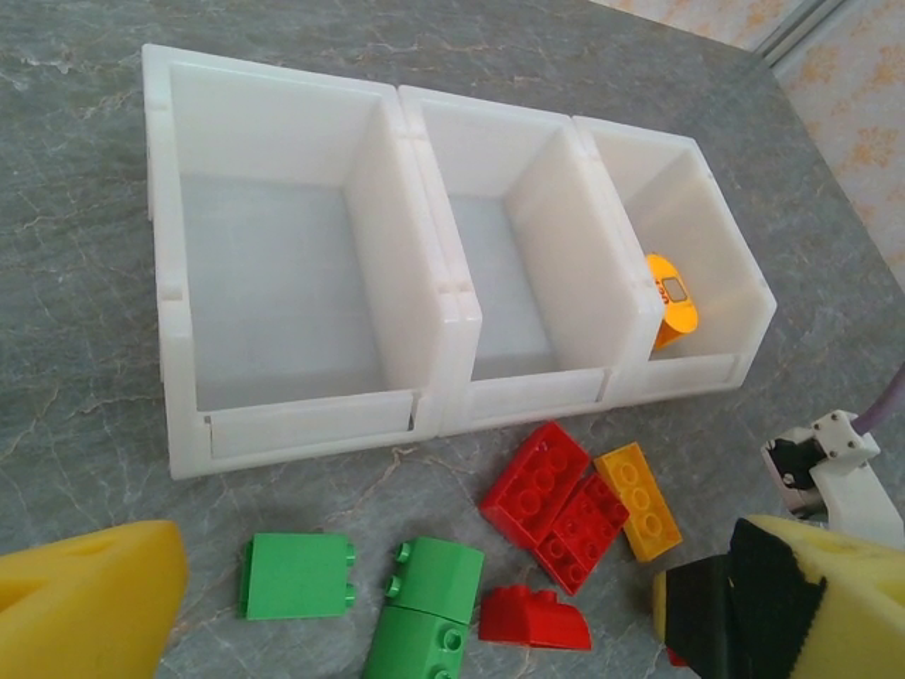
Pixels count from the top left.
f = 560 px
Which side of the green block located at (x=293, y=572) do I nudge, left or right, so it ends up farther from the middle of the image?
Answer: right
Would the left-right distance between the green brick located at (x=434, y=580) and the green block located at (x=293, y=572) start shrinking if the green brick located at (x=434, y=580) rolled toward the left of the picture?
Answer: yes
